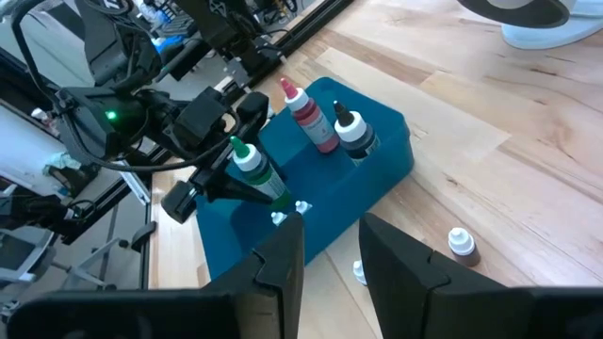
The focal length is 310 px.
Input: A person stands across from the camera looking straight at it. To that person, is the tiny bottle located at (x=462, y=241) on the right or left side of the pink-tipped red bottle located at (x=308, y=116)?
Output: Left.
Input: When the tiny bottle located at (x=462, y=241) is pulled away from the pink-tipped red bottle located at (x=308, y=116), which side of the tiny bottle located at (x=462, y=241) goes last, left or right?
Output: Left.
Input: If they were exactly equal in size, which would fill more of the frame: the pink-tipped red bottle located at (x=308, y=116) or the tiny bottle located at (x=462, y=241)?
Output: The tiny bottle.
